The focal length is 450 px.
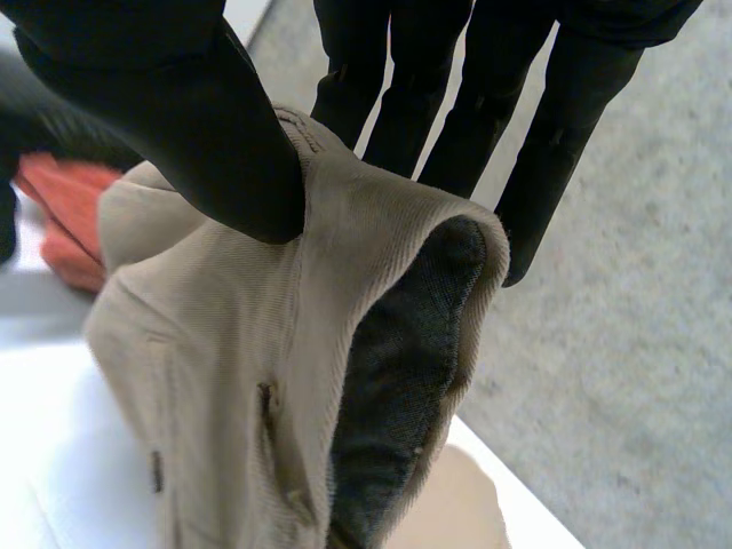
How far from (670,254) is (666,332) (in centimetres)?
9.9

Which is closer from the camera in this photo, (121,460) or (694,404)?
(121,460)

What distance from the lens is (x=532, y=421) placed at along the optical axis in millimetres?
655

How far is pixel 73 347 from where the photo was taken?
379 mm

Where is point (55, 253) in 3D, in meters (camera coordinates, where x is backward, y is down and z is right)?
(-0.430, -0.017, -0.295)

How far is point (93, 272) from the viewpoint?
1.425ft

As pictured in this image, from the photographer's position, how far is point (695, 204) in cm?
55.1

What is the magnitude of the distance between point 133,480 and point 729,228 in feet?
2.214

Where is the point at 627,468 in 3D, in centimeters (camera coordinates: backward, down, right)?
(-59.6, 26.4, 35.5)

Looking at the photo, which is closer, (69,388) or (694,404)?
(69,388)

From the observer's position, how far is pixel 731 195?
534mm

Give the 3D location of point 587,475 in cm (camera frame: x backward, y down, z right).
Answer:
(-62.2, 28.5, 31.4)

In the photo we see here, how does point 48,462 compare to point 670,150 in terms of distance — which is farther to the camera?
point 670,150

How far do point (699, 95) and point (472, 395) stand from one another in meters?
0.495

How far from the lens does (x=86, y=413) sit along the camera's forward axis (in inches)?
13.47

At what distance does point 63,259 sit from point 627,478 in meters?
0.724

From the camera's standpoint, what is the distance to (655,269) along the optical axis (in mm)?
574

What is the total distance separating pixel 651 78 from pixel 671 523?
0.570 m

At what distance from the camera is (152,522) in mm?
312

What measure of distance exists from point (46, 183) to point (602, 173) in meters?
0.654

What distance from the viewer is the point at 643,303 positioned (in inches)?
22.94
